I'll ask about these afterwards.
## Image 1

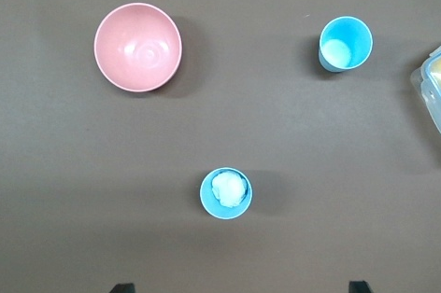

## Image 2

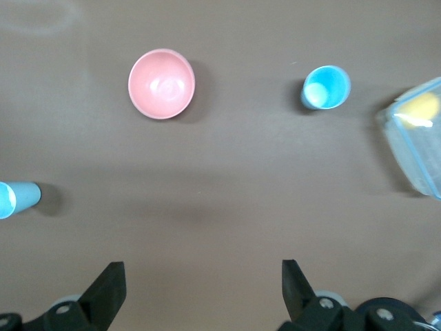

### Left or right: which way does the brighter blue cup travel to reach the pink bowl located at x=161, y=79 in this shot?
left

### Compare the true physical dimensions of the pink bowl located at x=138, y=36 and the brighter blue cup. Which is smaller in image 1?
the brighter blue cup

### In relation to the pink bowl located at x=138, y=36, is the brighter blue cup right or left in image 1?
right

